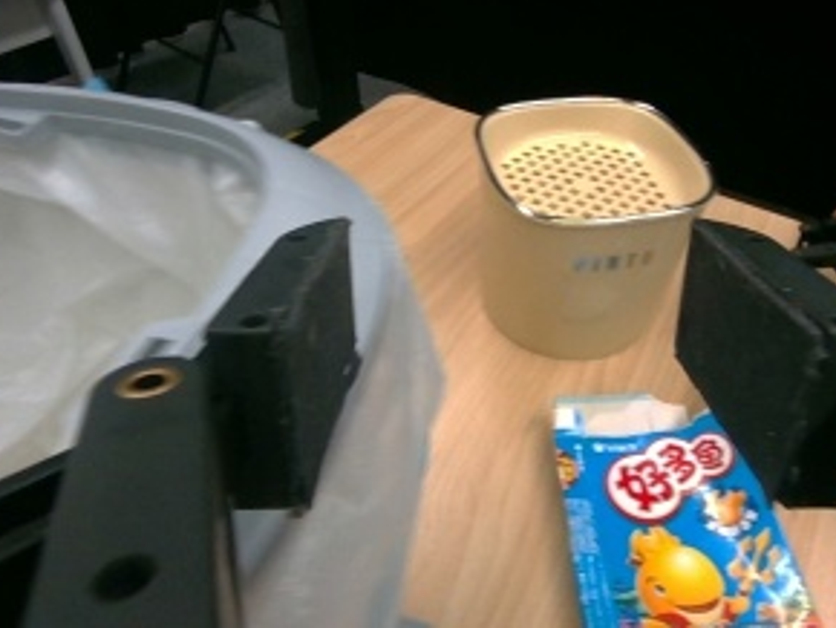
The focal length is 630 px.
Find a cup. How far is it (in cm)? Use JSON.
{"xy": [595, 188], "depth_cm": 42.1}
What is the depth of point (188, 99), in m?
2.027
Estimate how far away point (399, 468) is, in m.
0.159
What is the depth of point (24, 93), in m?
0.197
